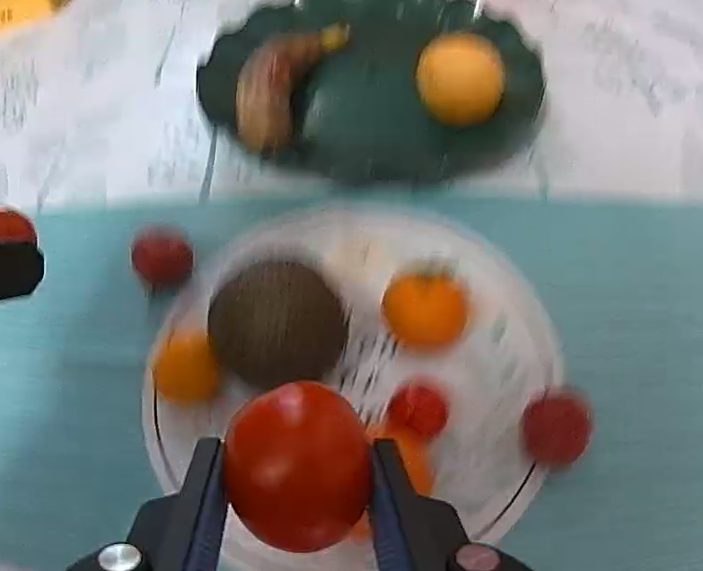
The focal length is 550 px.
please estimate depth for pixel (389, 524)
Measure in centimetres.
9.5 cm
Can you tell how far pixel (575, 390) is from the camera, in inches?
9.8 in
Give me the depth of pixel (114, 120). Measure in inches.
15.1 in
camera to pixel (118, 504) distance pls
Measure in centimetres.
22.8 cm
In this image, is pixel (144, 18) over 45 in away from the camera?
no
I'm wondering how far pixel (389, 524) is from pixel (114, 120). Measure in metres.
0.386 m
